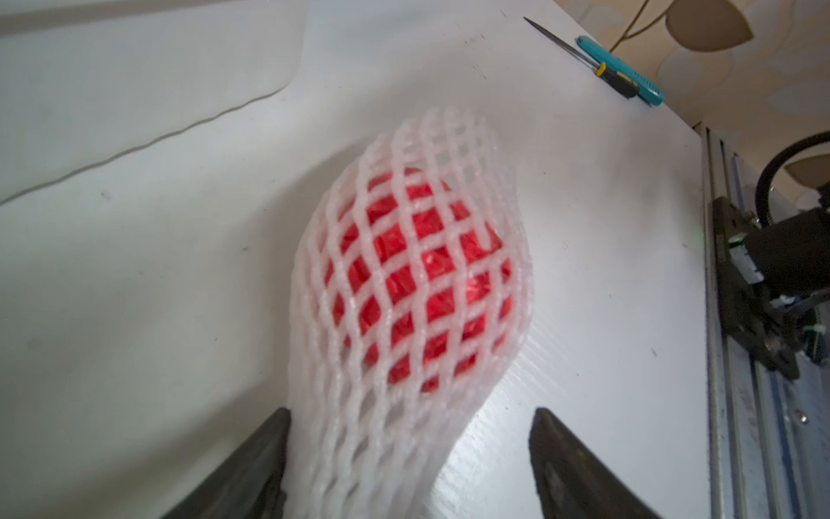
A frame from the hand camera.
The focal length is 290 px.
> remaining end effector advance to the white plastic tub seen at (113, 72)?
The white plastic tub seen at (113, 72): 4.8 cm.
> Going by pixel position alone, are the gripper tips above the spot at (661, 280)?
No.
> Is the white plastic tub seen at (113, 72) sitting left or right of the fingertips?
That's left.
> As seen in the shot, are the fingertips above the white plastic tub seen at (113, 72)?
No.
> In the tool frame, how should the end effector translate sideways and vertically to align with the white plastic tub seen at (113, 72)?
Move 9.8 cm to the left and 9.6 cm up.
